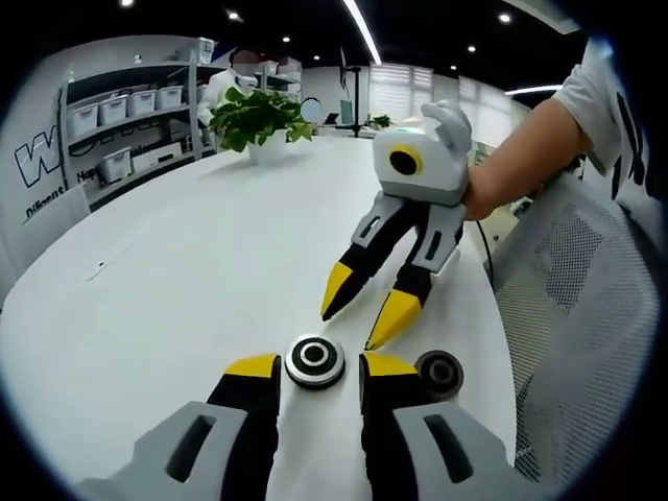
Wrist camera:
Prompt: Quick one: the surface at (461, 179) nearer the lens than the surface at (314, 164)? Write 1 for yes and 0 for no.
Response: 1

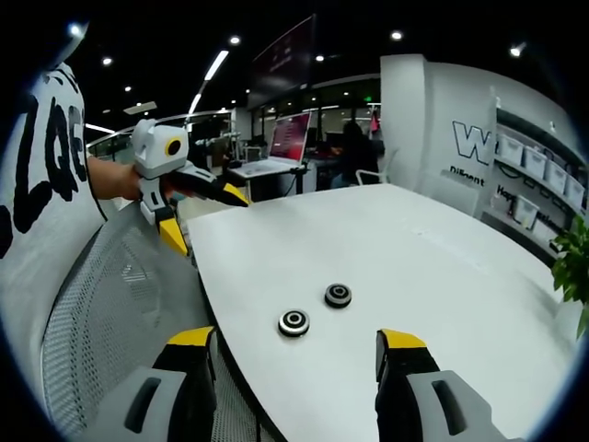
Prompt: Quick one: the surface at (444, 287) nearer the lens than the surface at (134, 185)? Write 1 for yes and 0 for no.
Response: 0

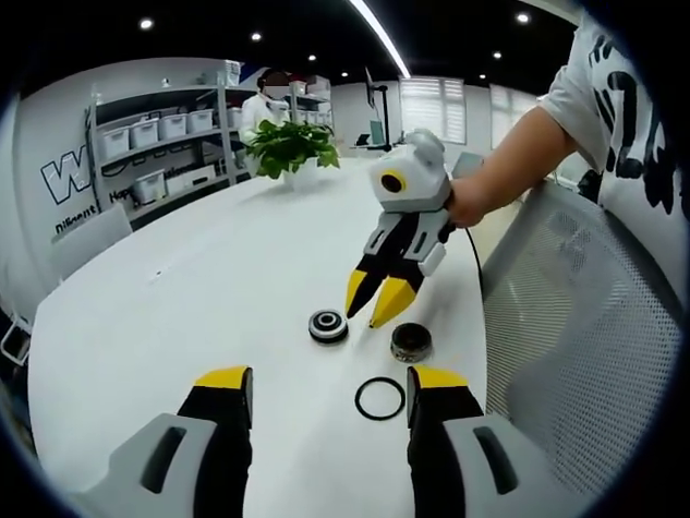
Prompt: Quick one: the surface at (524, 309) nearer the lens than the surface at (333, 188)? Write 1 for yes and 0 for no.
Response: 1

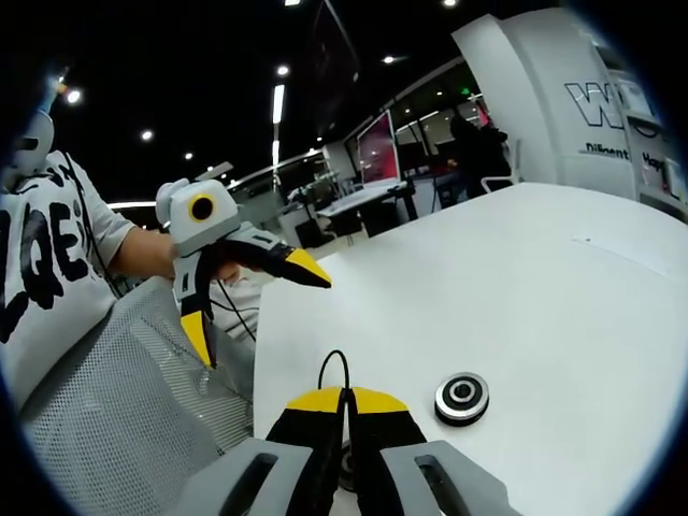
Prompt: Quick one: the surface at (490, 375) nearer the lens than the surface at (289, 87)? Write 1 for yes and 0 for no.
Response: 1

